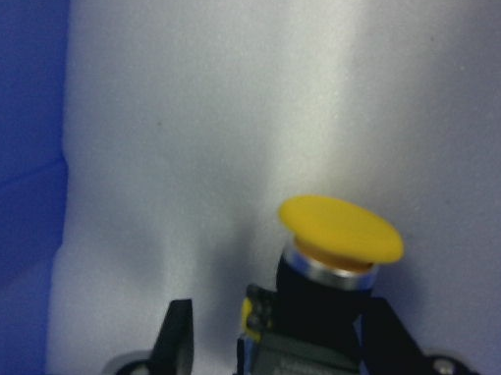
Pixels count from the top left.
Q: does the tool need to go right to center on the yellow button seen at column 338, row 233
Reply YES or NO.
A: YES.
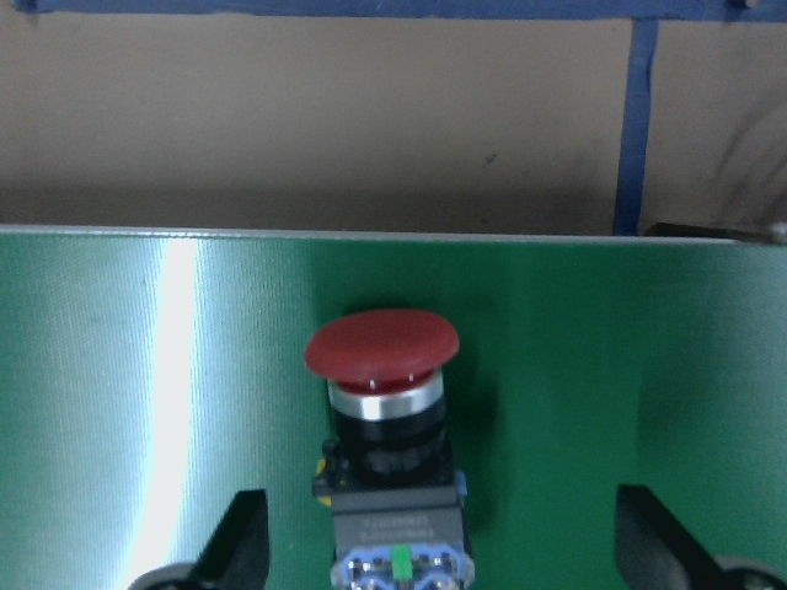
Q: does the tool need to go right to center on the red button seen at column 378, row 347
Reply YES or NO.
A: NO.
